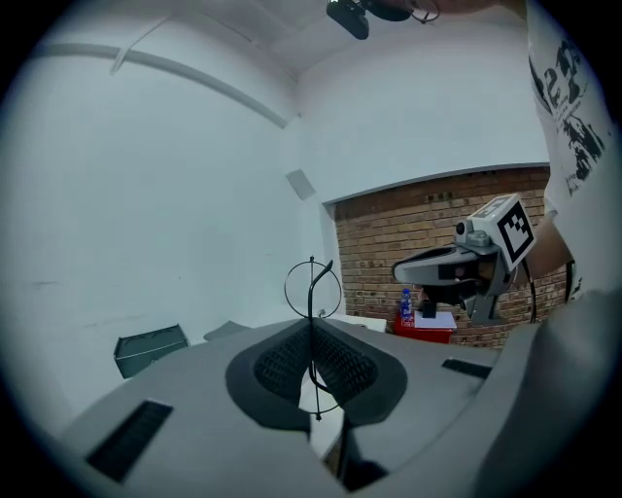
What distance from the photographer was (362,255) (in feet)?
3.923

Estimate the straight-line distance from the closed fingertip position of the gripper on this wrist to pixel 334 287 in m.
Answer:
1.158

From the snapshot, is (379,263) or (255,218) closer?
(255,218)

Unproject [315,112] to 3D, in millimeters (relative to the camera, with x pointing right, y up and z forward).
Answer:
(37, 1274, 1079)

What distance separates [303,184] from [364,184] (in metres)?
0.463

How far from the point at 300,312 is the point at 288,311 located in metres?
0.078

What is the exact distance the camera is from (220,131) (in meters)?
0.642

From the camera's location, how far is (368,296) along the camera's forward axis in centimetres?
117.6

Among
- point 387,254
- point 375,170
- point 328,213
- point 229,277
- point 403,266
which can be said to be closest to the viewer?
point 403,266

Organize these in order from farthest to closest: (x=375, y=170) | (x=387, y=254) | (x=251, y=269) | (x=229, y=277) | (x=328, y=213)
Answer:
(x=328, y=213), (x=387, y=254), (x=375, y=170), (x=251, y=269), (x=229, y=277)

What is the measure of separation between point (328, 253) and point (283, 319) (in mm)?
649

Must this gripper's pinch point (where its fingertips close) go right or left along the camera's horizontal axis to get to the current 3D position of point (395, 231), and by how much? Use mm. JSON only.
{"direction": "right", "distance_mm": 634}

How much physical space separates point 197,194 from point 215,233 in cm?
21.1

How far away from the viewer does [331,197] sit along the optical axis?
1072mm

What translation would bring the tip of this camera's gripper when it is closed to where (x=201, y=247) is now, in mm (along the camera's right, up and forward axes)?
(-508, 59, 469)

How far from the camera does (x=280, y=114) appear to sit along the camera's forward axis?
38.69 inches

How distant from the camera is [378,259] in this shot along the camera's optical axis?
111.9 centimetres

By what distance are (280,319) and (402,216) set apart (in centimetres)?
108.6

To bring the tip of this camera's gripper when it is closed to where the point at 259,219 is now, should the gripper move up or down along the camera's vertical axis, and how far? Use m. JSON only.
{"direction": "up", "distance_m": 0.233}

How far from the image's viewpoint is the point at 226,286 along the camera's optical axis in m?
0.660

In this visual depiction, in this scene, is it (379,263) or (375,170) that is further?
(379,263)

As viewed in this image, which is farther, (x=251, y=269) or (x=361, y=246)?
(x=361, y=246)

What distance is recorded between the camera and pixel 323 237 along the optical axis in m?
1.133

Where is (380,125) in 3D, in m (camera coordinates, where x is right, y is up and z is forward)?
(0.499, 0.888, 0.820)

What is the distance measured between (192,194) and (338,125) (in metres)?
1.156

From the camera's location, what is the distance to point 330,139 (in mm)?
1029

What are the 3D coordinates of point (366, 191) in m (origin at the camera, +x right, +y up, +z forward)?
(0.391, 0.407, 0.962)
